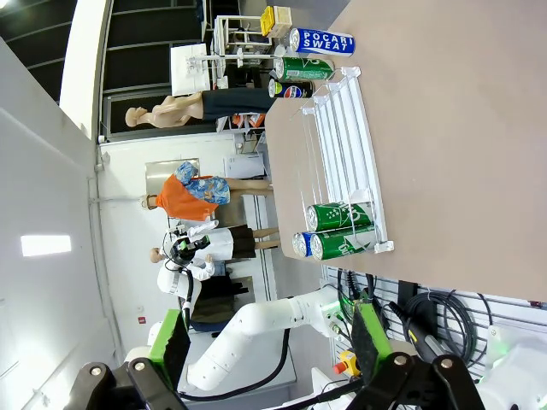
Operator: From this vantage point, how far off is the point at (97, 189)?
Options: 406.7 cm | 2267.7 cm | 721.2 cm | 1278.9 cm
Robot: 406.7 cm
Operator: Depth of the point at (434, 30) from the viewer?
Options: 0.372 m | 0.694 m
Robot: 0.372 m
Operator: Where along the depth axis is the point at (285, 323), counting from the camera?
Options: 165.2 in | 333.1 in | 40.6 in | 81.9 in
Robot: 40.6 in
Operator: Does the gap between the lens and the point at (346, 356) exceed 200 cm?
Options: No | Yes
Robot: No
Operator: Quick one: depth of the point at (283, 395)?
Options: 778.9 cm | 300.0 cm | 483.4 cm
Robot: 483.4 cm
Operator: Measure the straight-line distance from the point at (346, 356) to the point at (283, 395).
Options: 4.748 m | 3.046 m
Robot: 4.748 m
